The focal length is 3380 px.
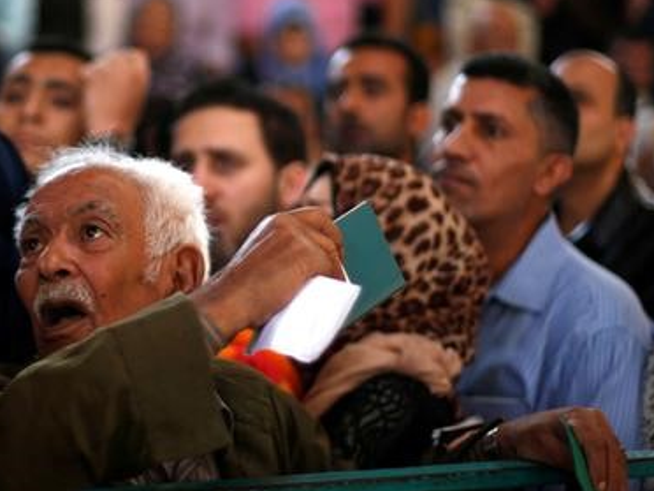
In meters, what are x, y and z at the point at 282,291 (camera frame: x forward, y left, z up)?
(4.52, 0.06, -0.06)

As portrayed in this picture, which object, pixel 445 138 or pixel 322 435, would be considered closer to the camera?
pixel 322 435

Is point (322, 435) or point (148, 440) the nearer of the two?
point (148, 440)

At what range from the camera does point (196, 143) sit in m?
9.10

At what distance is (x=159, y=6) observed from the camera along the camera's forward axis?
19.0m

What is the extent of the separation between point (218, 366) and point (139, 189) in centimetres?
35

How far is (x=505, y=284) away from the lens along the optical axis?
24.0 ft

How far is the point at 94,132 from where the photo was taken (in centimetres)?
1020

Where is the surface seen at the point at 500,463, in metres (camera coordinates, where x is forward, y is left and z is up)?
(5.08, -0.26, -0.33)

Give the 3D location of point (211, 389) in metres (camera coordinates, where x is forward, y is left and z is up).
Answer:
(4.42, 0.15, -0.19)

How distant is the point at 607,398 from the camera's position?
673cm

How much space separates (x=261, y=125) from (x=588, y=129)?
1.42 meters

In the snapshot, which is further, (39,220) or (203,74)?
(203,74)

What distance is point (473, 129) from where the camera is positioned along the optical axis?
27.3 feet

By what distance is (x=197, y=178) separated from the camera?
8.91m

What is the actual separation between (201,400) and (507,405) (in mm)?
2560

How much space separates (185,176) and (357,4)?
15956 mm

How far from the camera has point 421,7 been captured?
22.1m

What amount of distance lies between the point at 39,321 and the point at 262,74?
1389 centimetres

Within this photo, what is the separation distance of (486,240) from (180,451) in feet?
11.9

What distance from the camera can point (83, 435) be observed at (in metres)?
4.24

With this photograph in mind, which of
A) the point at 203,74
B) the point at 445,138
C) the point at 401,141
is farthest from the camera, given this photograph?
the point at 203,74

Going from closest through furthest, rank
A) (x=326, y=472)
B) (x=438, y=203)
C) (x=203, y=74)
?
(x=326, y=472), (x=438, y=203), (x=203, y=74)
